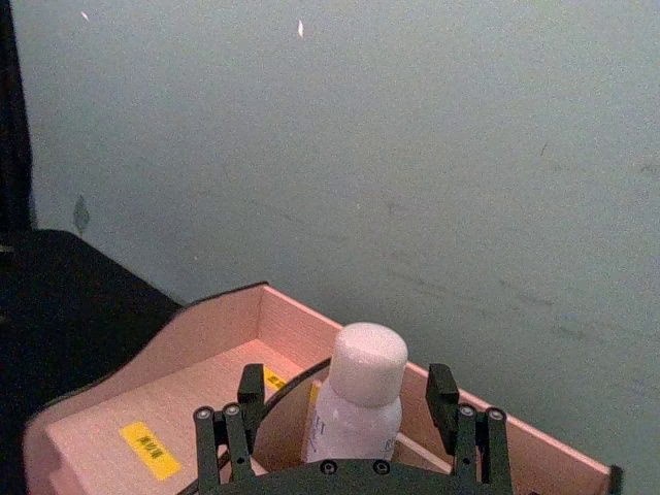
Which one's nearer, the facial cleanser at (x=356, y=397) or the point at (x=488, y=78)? Pretty sure it's the facial cleanser at (x=356, y=397).
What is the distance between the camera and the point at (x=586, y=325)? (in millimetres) That's 285 mm.
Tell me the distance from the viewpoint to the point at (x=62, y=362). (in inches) About 16.8 in from the camera.
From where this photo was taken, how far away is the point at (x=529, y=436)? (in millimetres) That's 229 mm.
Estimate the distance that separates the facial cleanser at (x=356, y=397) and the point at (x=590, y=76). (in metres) It's about 0.247 m.
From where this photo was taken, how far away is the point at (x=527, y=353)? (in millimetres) I'd estimate 312 mm.
